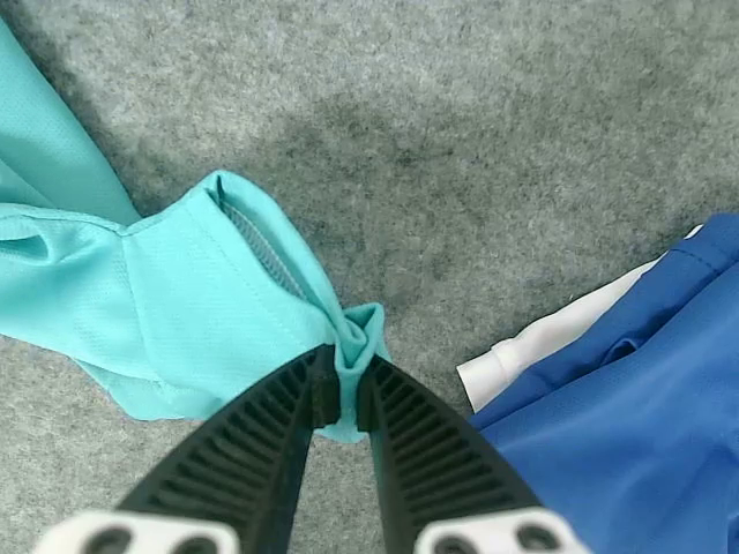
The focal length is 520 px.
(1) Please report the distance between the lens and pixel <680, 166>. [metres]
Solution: Estimated at 0.230 metres.
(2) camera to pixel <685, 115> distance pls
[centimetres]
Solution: I'd say 22.4 centimetres.
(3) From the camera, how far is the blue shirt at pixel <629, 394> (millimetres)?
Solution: Depth: 206 millimetres.
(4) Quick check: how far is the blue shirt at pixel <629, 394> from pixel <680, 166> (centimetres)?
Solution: It's about 10.3 centimetres.
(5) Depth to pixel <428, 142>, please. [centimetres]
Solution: Maybe 22.1 centimetres.
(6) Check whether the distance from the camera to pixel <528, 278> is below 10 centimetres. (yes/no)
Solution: No
